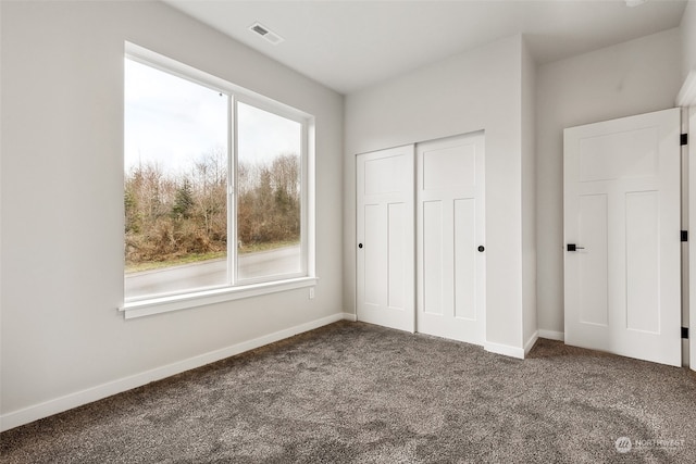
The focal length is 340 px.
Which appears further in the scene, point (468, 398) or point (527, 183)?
point (527, 183)

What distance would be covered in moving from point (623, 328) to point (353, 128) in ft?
11.2

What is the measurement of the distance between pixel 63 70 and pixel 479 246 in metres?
3.49

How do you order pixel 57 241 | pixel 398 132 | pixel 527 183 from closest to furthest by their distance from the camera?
1. pixel 57 241
2. pixel 527 183
3. pixel 398 132

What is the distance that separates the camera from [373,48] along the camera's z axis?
10.6 feet

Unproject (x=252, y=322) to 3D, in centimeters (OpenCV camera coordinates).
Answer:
(-92, 87, 324)

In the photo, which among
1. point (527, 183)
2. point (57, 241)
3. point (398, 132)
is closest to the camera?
point (57, 241)

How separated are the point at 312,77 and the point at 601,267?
3.52 meters

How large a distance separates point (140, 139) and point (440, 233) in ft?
9.34

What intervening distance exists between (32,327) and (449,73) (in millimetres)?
3897

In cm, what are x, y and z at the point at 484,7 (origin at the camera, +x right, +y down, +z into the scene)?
(106, -175, 262)

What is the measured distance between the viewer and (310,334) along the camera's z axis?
3684 millimetres

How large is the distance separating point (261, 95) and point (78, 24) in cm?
146

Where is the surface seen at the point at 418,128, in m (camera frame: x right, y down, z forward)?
(0.76, -1.12, 3.65)

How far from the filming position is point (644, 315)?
2.89 meters

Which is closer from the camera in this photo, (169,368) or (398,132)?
(169,368)

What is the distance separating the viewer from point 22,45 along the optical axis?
6.46 ft

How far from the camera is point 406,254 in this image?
3.79m

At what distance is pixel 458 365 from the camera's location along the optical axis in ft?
9.08

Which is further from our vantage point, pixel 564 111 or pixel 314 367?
pixel 564 111

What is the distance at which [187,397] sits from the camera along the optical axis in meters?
2.28

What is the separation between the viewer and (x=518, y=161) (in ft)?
9.79

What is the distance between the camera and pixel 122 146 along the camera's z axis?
2.38m
